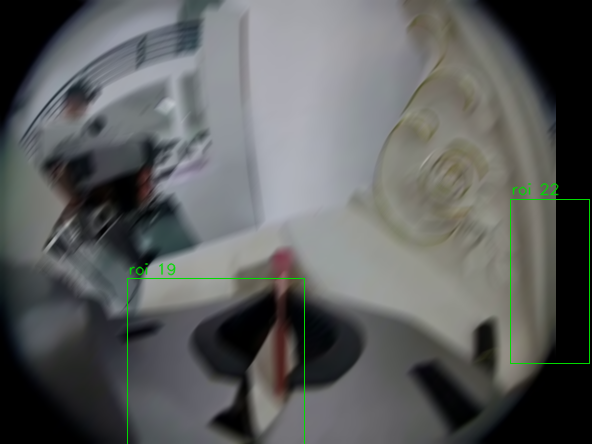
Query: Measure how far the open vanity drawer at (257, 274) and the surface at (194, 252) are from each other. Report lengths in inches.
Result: 7.4
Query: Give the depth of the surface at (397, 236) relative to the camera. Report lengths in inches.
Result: 5.5
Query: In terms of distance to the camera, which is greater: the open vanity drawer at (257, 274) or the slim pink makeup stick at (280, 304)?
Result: open vanity drawer
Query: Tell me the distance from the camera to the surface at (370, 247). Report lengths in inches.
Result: 5.3
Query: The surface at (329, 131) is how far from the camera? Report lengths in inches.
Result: 9.7
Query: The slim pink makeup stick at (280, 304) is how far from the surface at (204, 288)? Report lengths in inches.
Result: 6.6
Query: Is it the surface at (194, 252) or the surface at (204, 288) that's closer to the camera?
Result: surface at (204, 288)
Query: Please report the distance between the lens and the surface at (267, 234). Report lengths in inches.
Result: 11.3
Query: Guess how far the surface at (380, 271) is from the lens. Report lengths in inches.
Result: 4.3
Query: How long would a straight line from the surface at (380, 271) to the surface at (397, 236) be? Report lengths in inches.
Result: 2.7
